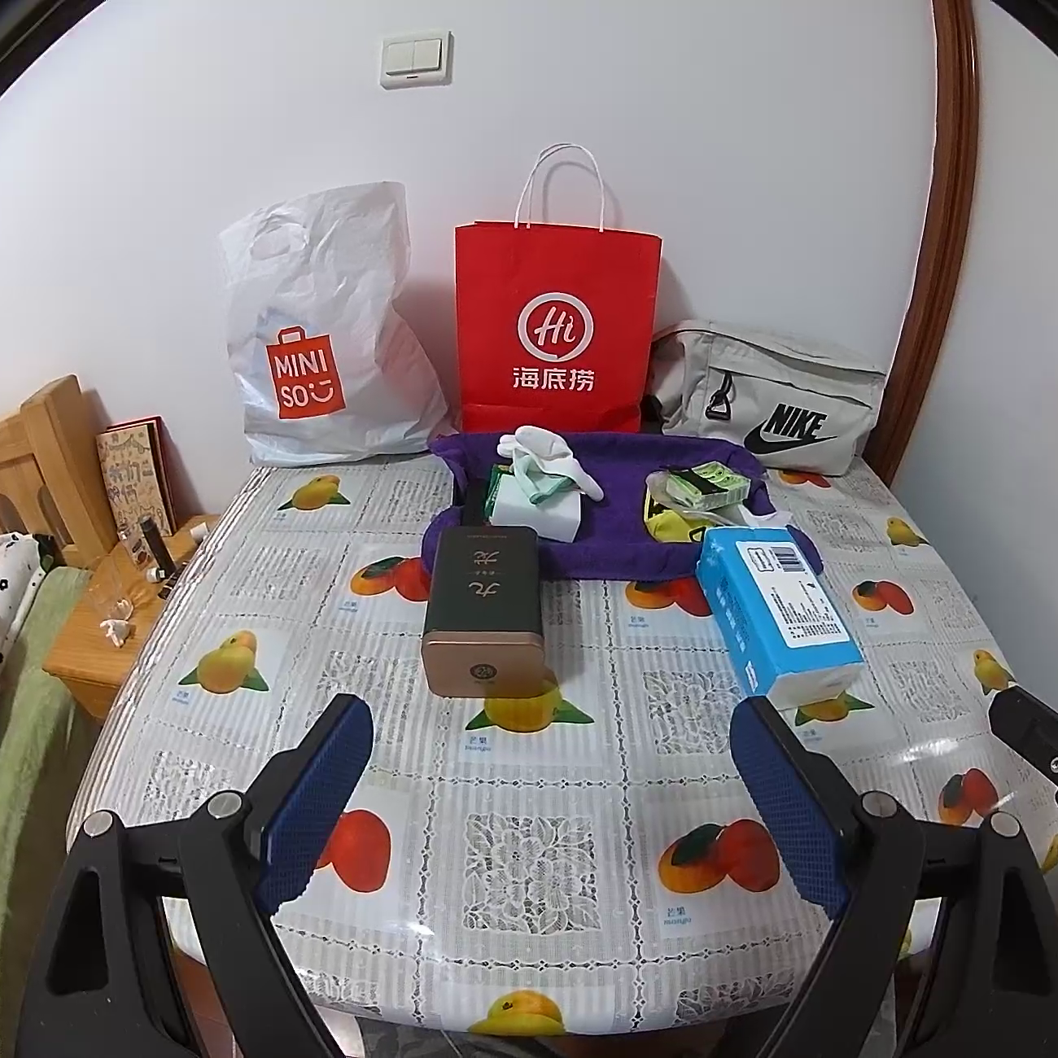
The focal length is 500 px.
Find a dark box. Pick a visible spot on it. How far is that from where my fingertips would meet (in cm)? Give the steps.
Where the fingertips would meet: at (550, 695), depth ≈ 13.1 cm
Dark box: at (485, 623), depth ≈ 32.2 cm
Forward = object depth - fingertip depth = 32.2 - 13.1 = 19.1 cm
Right of the fingertips ≈ -4.3 cm
Down from the fingertips ≈ 0.3 cm
Distance = sqrt(forward^2 + right^2 + down^2) = sqrt(19.1^2 + (-4.3)^2 + 0.3^2) = 19.6 cm
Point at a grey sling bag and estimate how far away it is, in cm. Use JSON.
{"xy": [772, 400], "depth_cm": 56.8}
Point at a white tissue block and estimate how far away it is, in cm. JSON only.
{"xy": [540, 509], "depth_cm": 45.5}
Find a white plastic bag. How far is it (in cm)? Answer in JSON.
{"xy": [329, 343], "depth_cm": 43.5}
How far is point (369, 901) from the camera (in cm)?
23.0
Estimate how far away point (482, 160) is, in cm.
47.2
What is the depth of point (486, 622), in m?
0.324
